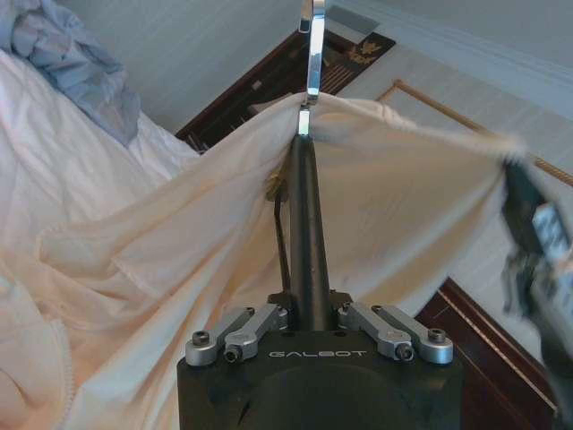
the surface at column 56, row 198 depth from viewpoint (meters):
0.48
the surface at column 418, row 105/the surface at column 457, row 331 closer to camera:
surface at column 457, row 331
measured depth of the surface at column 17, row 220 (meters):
0.39
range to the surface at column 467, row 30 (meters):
2.45
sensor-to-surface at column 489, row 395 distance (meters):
1.46
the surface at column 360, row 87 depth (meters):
2.79
